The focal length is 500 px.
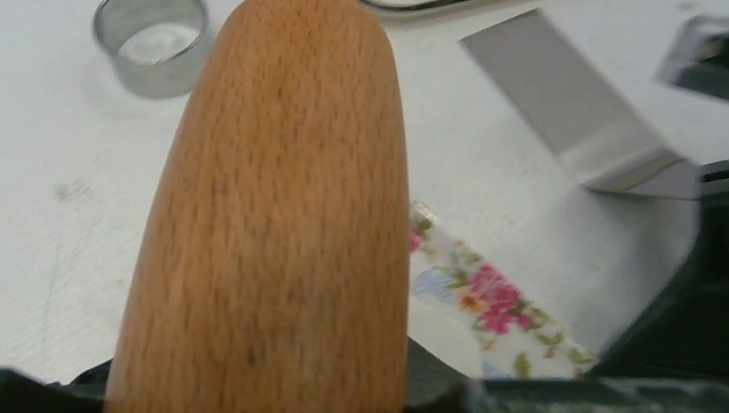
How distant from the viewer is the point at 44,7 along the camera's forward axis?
1.105ft

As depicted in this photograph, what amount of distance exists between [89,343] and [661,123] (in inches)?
14.75

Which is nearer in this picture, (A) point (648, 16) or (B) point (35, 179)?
(B) point (35, 179)

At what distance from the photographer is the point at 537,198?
12.34 inches

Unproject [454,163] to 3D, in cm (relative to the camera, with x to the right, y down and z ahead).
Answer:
(5.4, -2.6, 31.8)

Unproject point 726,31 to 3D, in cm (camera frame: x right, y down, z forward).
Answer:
(11.4, -5.5, 17.3)

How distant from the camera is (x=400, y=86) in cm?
34.1

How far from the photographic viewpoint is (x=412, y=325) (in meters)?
0.26

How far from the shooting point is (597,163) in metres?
0.33

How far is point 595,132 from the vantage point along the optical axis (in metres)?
0.34

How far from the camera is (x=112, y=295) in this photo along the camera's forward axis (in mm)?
253

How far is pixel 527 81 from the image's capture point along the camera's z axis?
354 millimetres

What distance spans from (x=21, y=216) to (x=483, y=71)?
1.004 ft

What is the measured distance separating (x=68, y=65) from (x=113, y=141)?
2.84 inches

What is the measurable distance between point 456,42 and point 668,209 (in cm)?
17.3

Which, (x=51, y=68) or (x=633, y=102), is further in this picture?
(x=633, y=102)

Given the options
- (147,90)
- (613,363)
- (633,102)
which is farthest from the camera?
(633,102)

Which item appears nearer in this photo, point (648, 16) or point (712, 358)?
point (712, 358)

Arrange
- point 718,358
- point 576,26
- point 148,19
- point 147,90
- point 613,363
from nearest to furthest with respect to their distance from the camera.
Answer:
point 718,358
point 613,363
point 147,90
point 148,19
point 576,26

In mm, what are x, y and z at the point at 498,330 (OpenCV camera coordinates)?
(70, 66, 271)

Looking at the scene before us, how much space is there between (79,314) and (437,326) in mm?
189

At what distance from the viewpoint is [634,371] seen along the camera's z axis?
0.764ft

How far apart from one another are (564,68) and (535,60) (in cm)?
2.0
